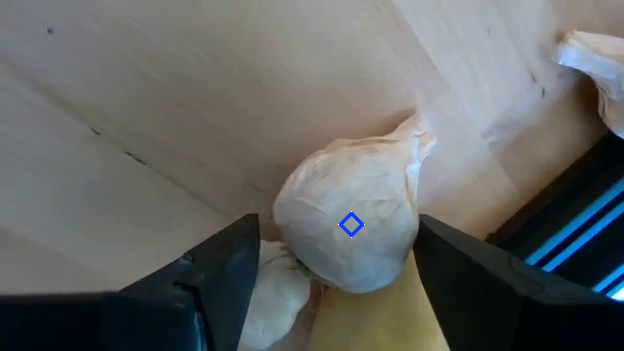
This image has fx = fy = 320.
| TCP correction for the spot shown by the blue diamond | right: 0.1 centimetres and up: 1.1 centimetres |
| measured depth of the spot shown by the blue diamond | 8.9 centimetres |
